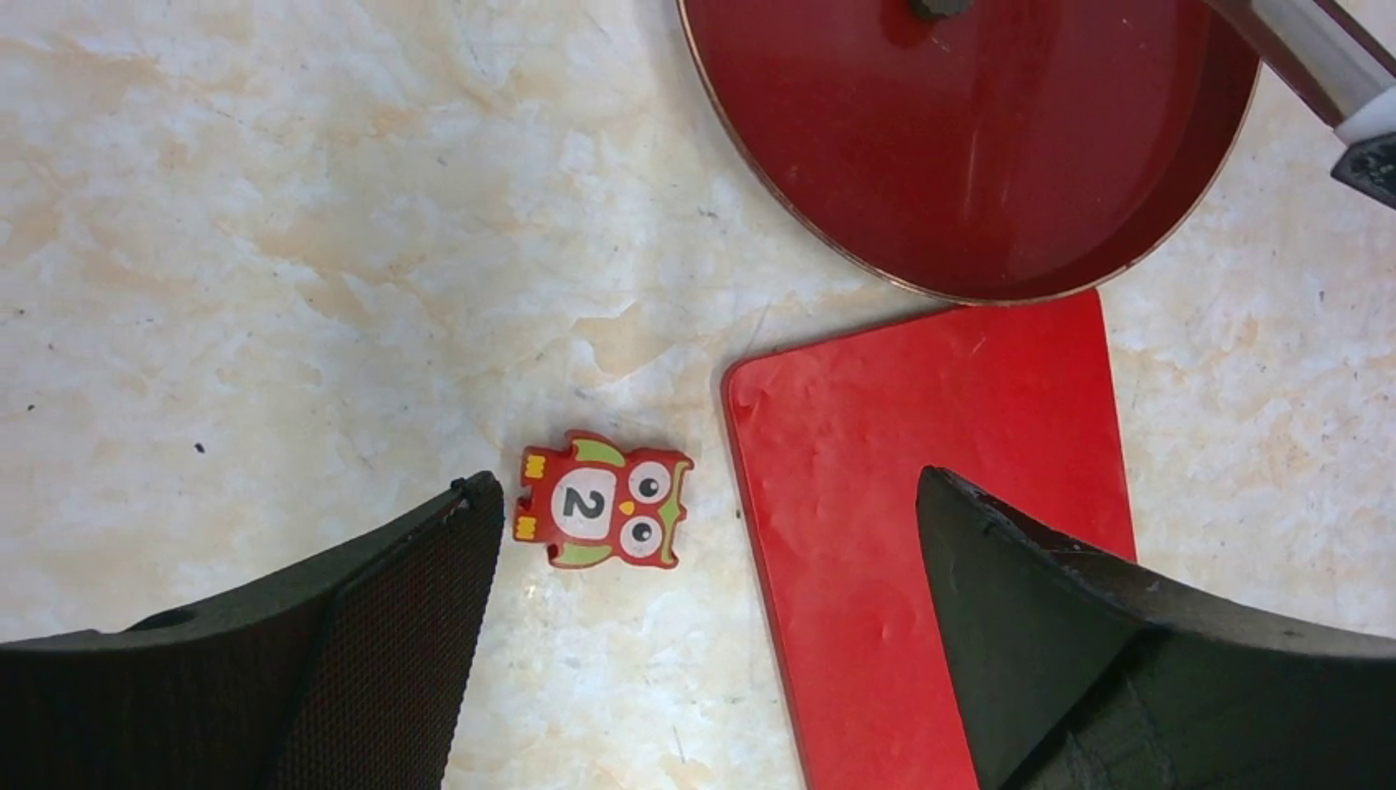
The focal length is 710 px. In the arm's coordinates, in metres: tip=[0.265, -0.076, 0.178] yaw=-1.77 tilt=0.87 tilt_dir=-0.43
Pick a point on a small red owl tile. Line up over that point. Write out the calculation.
Small red owl tile: pixel (603, 511)
Spot straight below the gripper: (609, 428)
Offset right in the picture ~ -0.005 m
Offset up in the picture ~ -0.033 m
Picture right, in the arm's axes = (cos(yaw), sin(yaw)) = (cos(-1.77), sin(-1.77)) = (-0.198, -0.980)
Picture up, in the arm's axes = (-sin(yaw), cos(yaw)) = (0.980, -0.198)
Move = offset right * picture right + offset up * picture up = -0.005 * (-0.198, -0.980) + (-0.033) * (0.980, -0.198) = (-0.031, 0.011) m
Target = tip + move = (0.265, -0.076) + (-0.031, 0.011) = (0.234, -0.065) m
Distance to move = sqrt((-0.031)**2 + 0.011**2) = 0.033 m
Lined up to begin with (within 0.02 m)? 0.033 >= 0.02, so no
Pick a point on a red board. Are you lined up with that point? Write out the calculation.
Red board: pixel (972, 390)
Spot straight below the gripper: (609, 428)
Offset right in the picture ~ 0.173 m
Offset up in the picture ~ 0.016 m
Picture right, in the arm's axes = (cos(yaw), sin(yaw)) = (cos(-1.77), sin(-1.77)) = (-0.198, -0.980)
Picture up, in the arm's axes = (-sin(yaw), cos(yaw)) = (0.980, -0.198)
Move = offset right * picture right + offset up * picture up = 0.173 * (-0.198, -0.980) + 0.016 * (0.980, -0.198) = (-0.019, -0.173) m
Target = tip + move = (0.265, -0.076) + (-0.019, -0.173) = (0.246, -0.249) m
Distance to move = sqrt((-0.019)**2 + (-0.173)**2) = 0.174 m
Lined up (within 0.02 m)? 0.174 >= 0.02, so no
